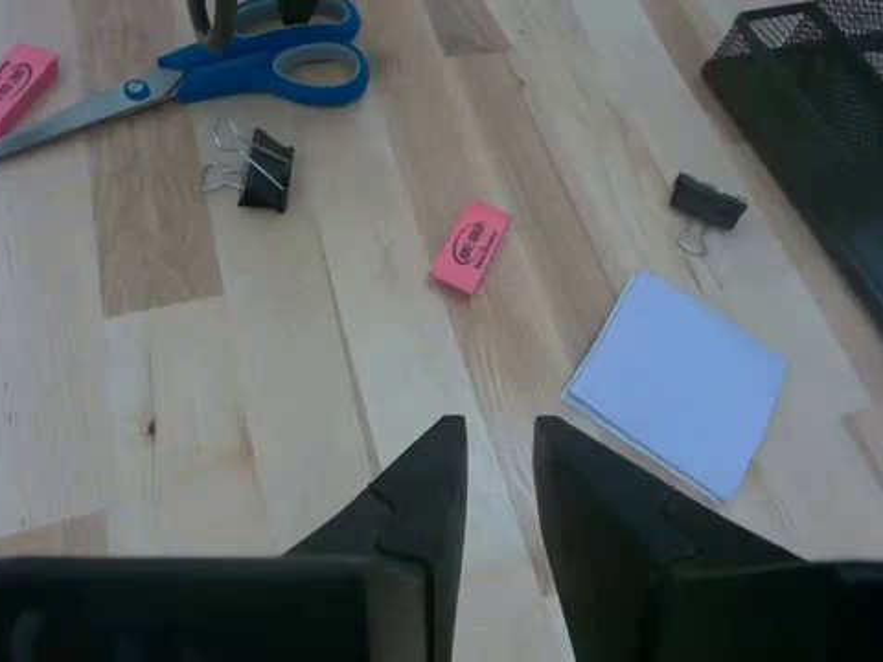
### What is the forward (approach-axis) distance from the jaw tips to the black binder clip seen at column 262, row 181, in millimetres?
165

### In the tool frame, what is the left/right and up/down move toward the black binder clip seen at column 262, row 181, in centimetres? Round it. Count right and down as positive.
[-9, -3]

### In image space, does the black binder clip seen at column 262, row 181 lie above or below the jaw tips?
above

